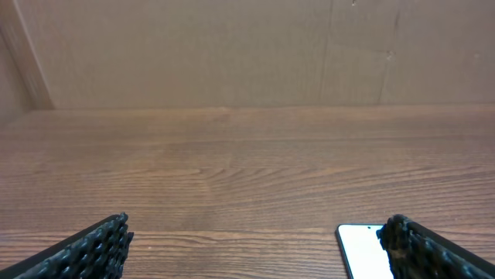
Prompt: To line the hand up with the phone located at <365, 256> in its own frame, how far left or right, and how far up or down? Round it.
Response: 12 centimetres right, 15 centimetres down.

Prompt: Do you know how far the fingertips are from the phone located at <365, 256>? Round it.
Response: Approximately 23 centimetres.

